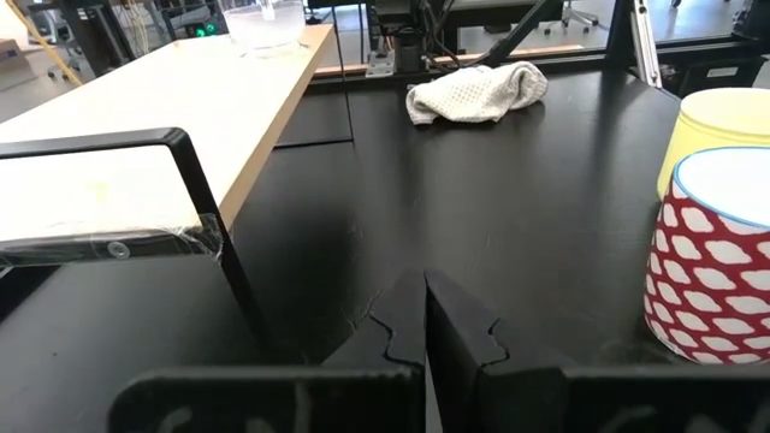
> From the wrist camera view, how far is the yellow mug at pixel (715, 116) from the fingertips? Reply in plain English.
Straight-line range from the fingertips to the yellow mug at pixel (715, 116): 334 mm.
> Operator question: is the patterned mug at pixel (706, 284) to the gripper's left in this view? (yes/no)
No
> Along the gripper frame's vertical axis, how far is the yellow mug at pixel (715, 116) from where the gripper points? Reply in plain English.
The gripper's vertical error to the yellow mug at pixel (715, 116), expressed in its own frame, is 29 mm up.
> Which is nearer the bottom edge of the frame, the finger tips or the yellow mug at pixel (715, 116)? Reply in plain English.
The finger tips are nearer the bottom of the frame than the yellow mug at pixel (715, 116).
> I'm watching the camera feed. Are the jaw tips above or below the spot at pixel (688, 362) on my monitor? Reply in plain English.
The jaw tips appear above the spot at pixel (688, 362) in the frame.
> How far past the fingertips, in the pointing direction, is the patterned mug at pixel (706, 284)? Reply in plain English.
The forward distance from the fingertips along the tool axis to the patterned mug at pixel (706, 284) is 76 mm.
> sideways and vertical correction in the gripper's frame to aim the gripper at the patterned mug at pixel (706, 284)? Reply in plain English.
To center the patterned mug at pixel (706, 284) on the tool axis, the gripper moves 151 mm to the right and 42 mm down.
